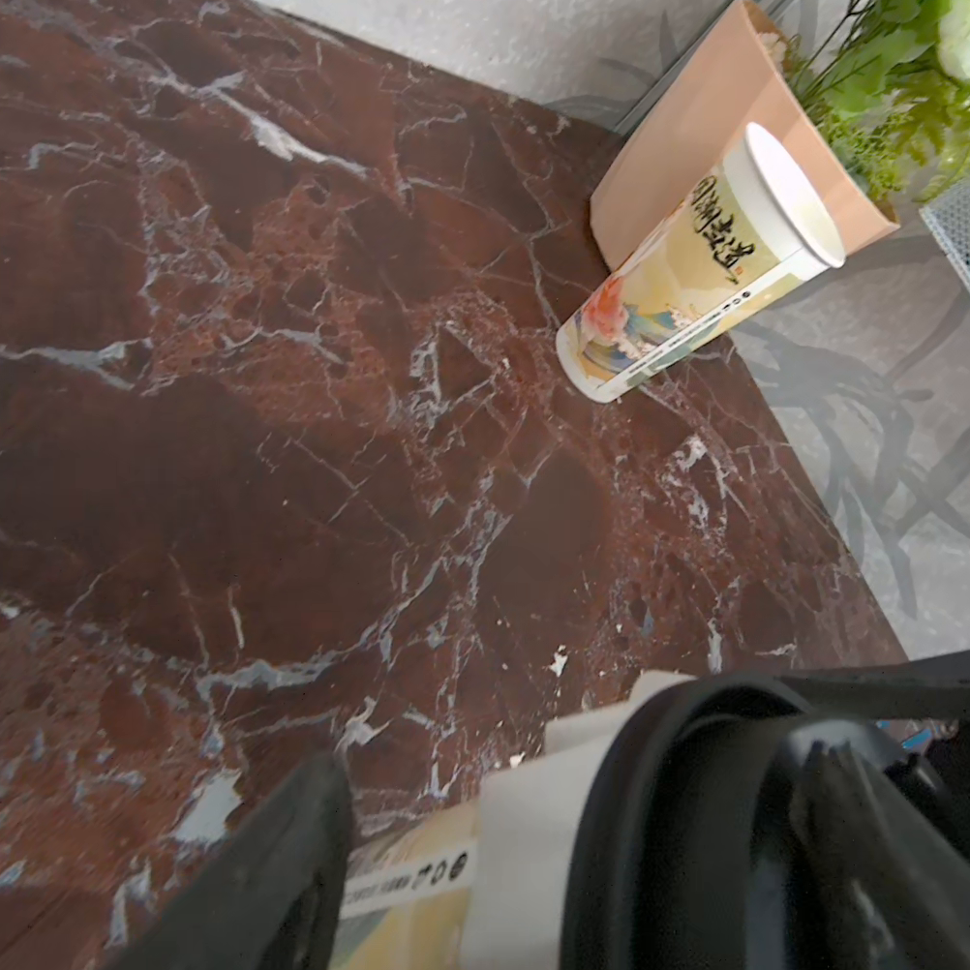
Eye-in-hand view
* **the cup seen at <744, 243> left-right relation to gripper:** Right
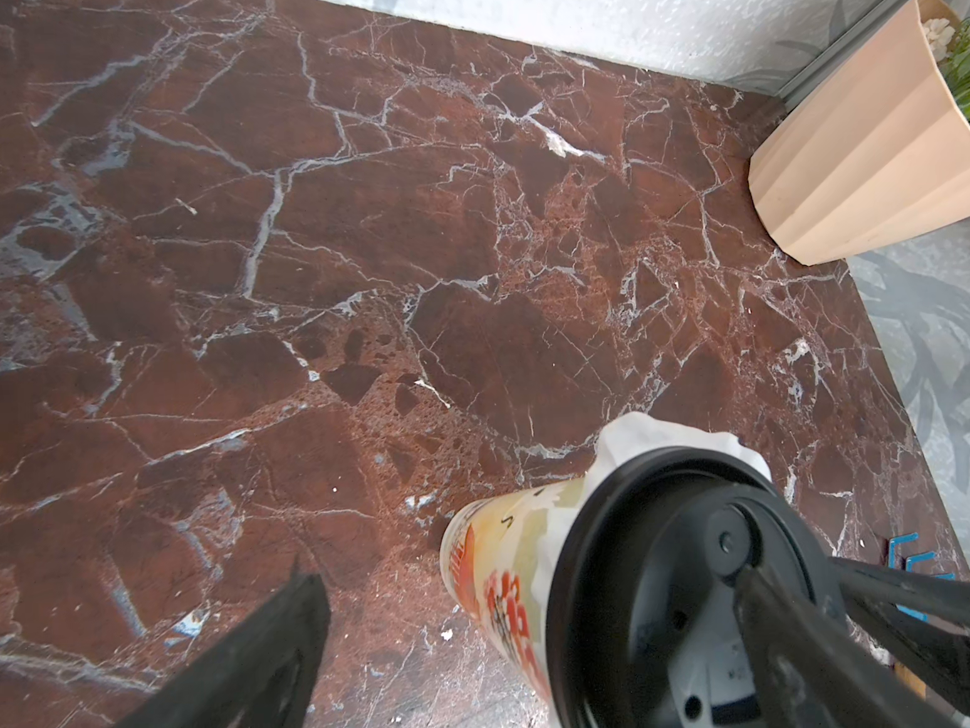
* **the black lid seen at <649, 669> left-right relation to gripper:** Right
